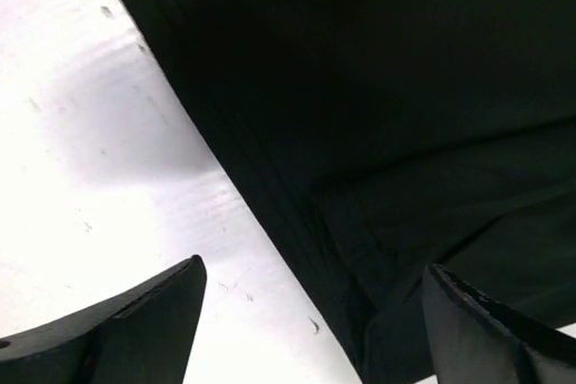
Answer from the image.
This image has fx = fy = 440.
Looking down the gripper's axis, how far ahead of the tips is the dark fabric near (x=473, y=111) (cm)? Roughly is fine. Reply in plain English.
The forward distance from the fingertips along the gripper's pointing direction to the dark fabric near (x=473, y=111) is 7 cm.
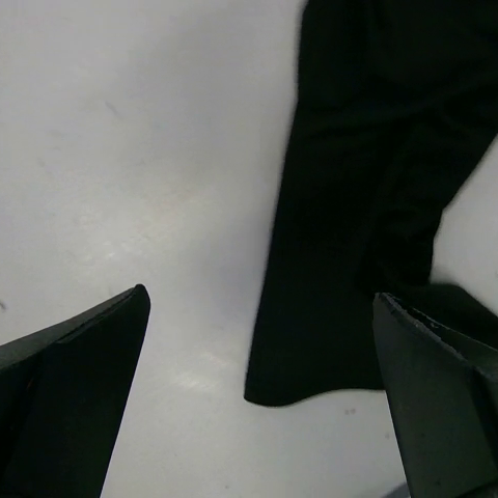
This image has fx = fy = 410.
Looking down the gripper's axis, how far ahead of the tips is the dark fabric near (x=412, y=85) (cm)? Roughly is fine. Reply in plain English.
The forward distance from the fingertips along the gripper's pointing direction to the dark fabric near (x=412, y=85) is 21 cm.
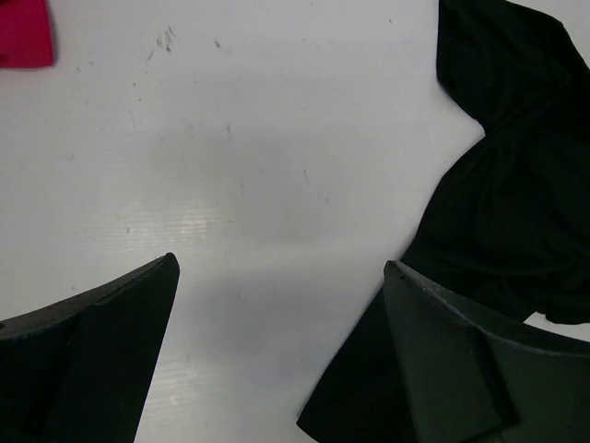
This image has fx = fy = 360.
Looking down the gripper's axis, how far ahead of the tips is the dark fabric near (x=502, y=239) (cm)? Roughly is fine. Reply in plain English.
The forward distance from the fingertips along the gripper's pointing direction to the dark fabric near (x=502, y=239) is 16 cm.
